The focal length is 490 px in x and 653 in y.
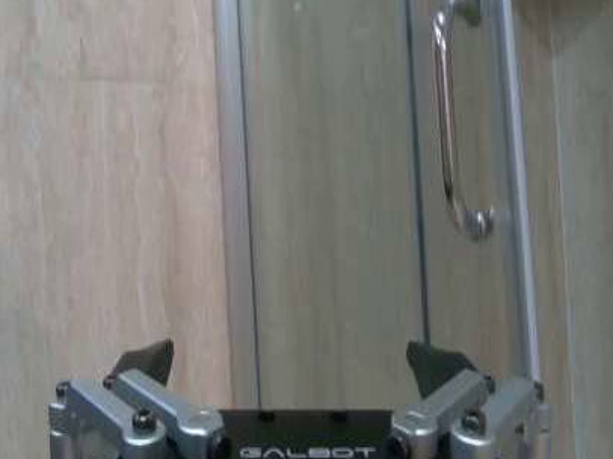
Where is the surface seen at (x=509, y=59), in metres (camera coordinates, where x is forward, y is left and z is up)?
(0.402, -0.163, 0.103)

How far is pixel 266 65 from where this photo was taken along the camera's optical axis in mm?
706

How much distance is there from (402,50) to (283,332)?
34.0 centimetres

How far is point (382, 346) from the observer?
503 millimetres

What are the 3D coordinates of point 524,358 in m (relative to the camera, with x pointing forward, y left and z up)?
(0.405, -0.171, -0.075)

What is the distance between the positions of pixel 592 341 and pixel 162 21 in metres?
1.031

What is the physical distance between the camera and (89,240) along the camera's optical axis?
660 mm

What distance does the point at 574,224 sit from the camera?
1.164 metres

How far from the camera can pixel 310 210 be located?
2.012 feet

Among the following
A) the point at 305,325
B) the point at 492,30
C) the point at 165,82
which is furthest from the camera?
the point at 165,82

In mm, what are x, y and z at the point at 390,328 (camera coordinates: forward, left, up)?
(491, -82, -71)

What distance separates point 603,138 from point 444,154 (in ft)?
2.863

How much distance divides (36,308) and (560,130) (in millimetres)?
1125

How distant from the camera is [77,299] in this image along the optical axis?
652 mm

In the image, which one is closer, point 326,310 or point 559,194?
point 326,310

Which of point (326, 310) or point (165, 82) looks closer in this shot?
point (326, 310)

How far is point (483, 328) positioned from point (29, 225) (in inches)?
21.67

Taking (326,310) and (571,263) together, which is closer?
(326,310)

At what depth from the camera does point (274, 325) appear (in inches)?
27.58

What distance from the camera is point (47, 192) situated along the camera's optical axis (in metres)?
0.633

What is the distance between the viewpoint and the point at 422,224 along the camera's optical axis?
447mm

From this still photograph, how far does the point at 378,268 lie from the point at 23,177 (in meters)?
0.464

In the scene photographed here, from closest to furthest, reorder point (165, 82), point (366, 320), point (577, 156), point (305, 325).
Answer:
point (366, 320), point (305, 325), point (165, 82), point (577, 156)
